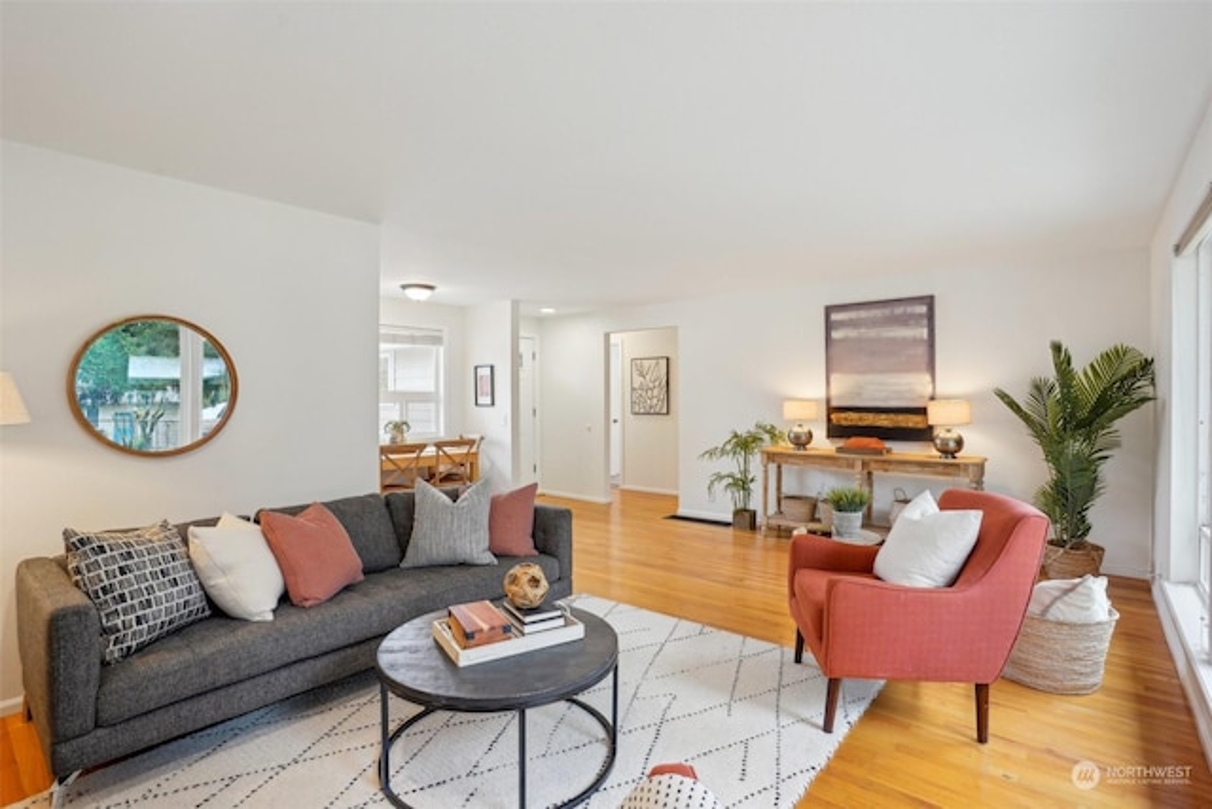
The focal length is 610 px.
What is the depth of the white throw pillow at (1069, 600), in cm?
263.1
